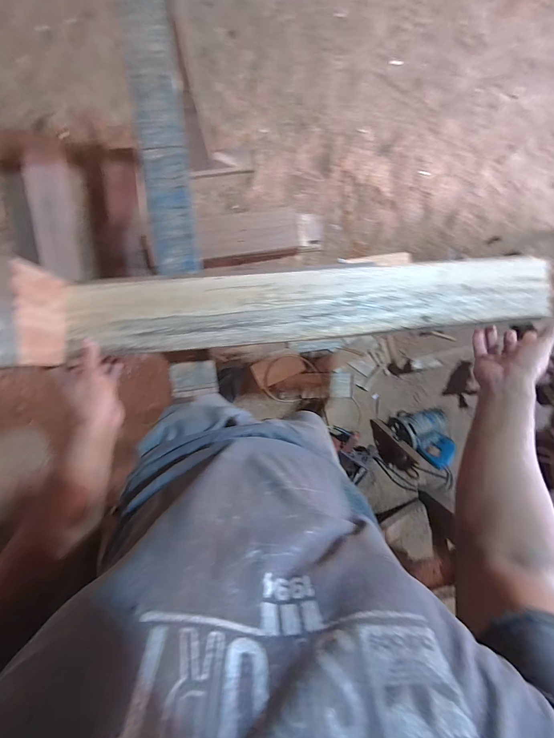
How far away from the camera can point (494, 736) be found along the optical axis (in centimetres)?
15.4

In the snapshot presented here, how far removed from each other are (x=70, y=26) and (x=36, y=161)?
0.541 metres

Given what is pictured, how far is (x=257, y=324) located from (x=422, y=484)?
3.658ft

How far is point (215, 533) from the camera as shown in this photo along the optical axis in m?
0.247

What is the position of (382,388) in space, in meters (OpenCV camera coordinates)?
(0.447, 0.081, 1.357)

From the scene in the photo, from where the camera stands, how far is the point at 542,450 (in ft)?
3.698

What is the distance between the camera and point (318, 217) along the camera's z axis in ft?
4.197

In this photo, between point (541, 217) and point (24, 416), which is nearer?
point (24, 416)

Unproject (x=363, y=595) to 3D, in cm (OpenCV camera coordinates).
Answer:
(5.8, 15.1, 21.4)

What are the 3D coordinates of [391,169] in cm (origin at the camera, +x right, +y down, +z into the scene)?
(48.2, -83.9, 134.6)

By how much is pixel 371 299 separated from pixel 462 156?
130.6 cm

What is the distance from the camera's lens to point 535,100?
1.350 m

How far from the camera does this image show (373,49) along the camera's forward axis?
1225 mm

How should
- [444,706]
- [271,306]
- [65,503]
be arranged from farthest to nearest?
1. [271,306]
2. [65,503]
3. [444,706]

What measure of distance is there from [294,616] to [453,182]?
1.642 m

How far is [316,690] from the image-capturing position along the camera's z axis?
0.158m

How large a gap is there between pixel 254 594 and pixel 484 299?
54.7 cm

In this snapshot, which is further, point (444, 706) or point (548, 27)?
point (548, 27)

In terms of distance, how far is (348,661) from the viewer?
0.565 ft

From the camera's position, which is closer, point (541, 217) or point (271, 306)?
point (271, 306)

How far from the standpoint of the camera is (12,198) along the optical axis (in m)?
1.251

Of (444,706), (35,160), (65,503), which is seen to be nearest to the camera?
(444,706)

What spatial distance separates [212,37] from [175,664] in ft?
5.387
